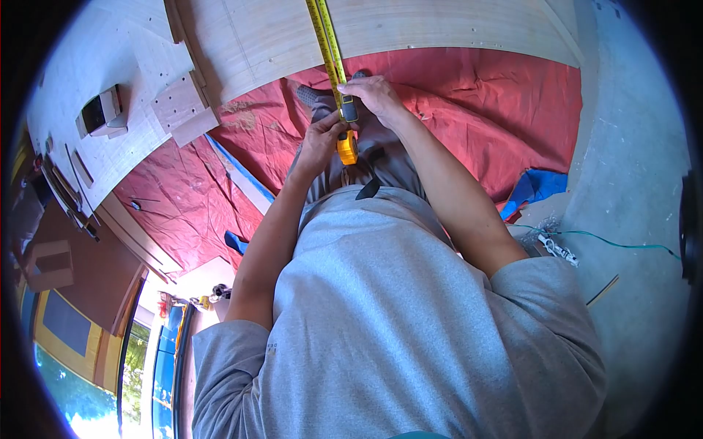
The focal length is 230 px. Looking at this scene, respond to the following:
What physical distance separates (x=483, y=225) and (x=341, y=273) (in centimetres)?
22.8

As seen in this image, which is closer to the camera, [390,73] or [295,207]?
[295,207]

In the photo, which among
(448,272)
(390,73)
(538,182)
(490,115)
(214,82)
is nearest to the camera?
(448,272)

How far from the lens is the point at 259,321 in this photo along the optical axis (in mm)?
284

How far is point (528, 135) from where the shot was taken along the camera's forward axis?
48.41 inches

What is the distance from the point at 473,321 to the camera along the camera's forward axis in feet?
0.584

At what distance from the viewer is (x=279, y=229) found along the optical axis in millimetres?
381

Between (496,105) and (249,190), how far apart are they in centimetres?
179.6

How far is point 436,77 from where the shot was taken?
0.983 metres

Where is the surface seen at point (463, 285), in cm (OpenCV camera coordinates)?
(11.4, 6.0, 20.6)

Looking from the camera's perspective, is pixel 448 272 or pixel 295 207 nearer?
pixel 448 272

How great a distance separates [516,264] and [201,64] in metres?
0.656

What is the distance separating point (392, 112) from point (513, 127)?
57.72 inches

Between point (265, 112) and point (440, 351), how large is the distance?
1.341m

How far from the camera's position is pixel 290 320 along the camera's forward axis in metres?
0.224

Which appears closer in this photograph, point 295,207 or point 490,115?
point 295,207

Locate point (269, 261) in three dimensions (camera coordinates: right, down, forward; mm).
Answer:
(-141, 58, 360)

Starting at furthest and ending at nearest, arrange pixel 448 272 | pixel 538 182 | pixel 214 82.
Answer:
pixel 538 182 > pixel 214 82 > pixel 448 272

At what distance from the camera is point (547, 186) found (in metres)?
1.644

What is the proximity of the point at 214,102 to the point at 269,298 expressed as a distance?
42.7cm

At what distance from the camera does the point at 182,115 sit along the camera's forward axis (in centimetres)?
34.9

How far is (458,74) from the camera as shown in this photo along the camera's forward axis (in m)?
0.949

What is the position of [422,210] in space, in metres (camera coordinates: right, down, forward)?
(0.136, -0.031, 0.428)
